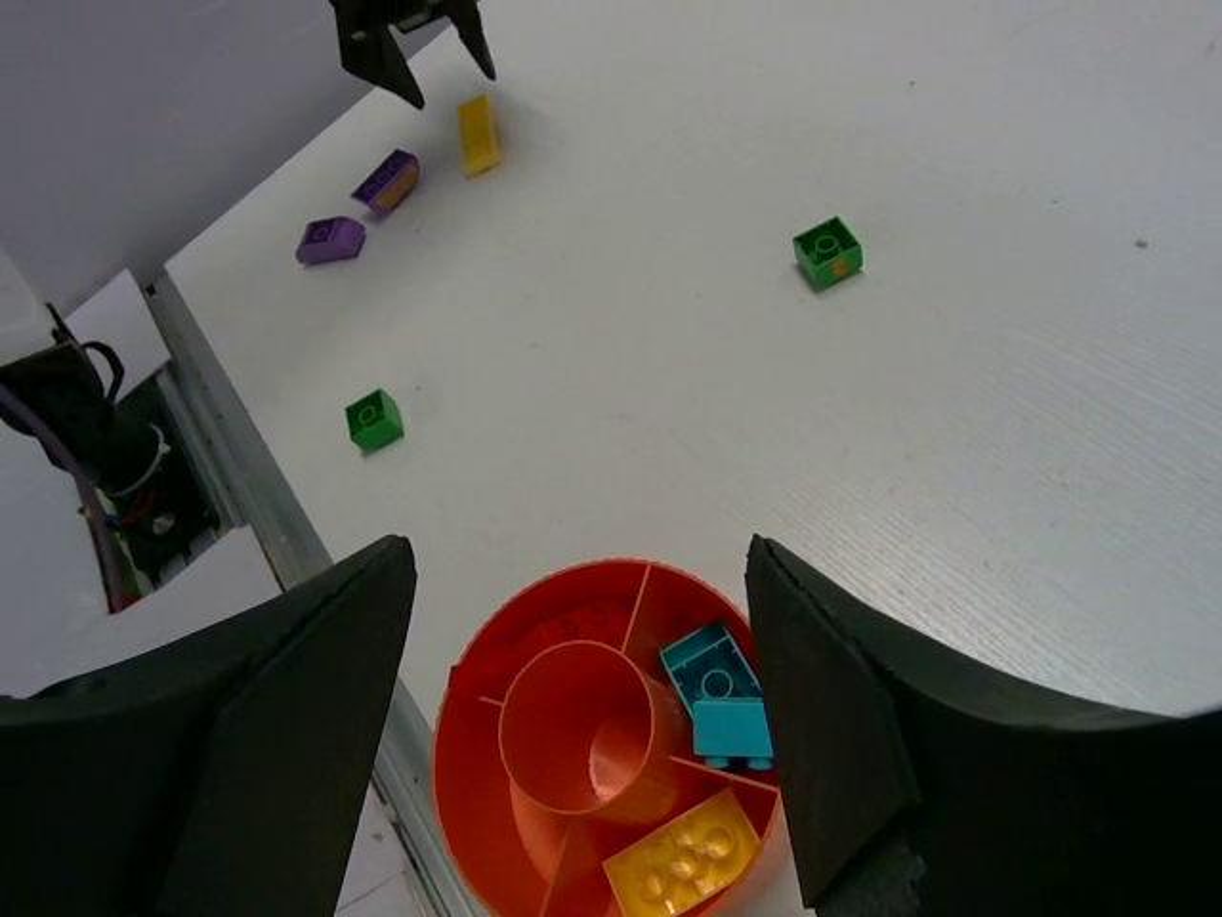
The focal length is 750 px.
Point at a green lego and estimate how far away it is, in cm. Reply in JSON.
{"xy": [829, 249], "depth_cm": 47.2}
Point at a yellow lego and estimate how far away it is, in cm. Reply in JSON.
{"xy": [701, 851], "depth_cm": 29.9}
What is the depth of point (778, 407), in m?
0.445
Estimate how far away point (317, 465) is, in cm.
55.8
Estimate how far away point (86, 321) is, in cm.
76.4
